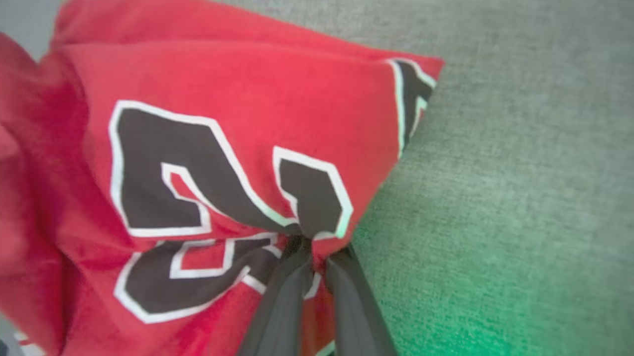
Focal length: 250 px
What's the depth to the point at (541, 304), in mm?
67 mm
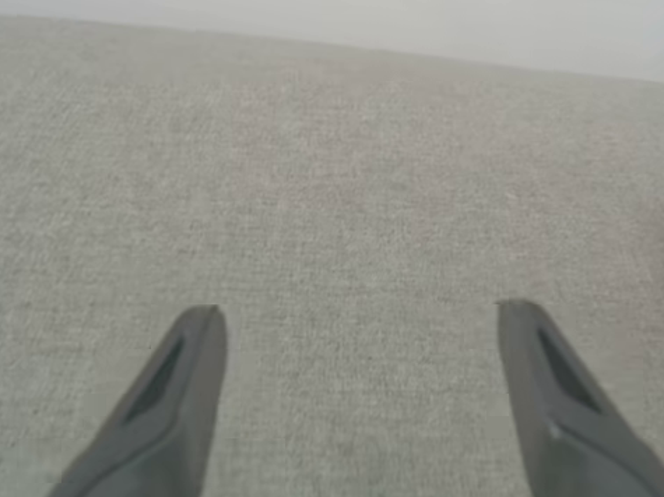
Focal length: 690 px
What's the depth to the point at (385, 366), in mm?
200 mm
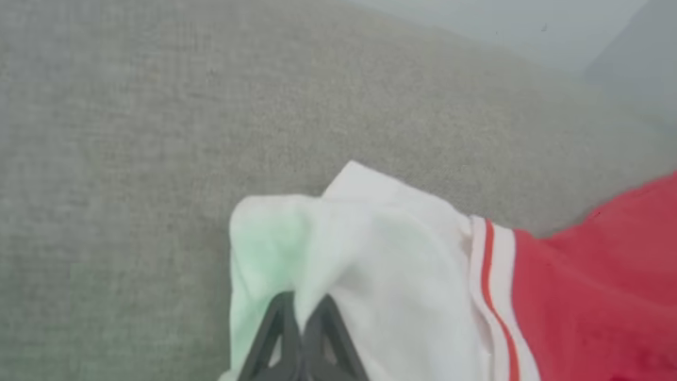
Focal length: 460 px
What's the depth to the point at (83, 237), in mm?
121 mm
